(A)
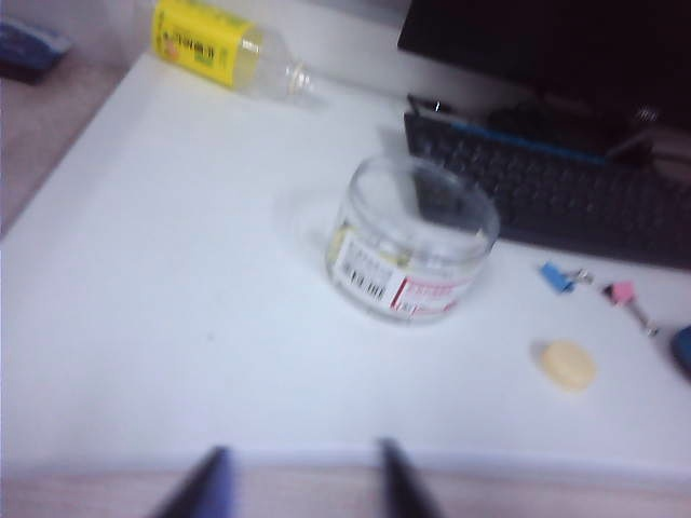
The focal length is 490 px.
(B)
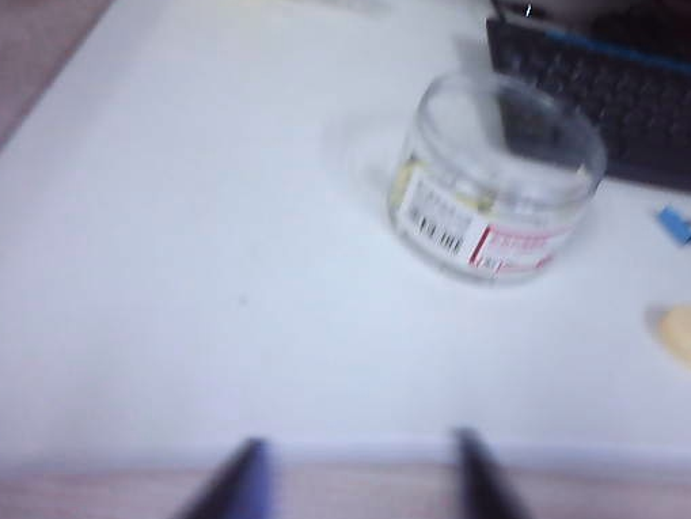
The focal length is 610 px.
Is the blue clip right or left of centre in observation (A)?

right

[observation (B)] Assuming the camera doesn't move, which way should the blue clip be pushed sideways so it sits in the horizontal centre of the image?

left

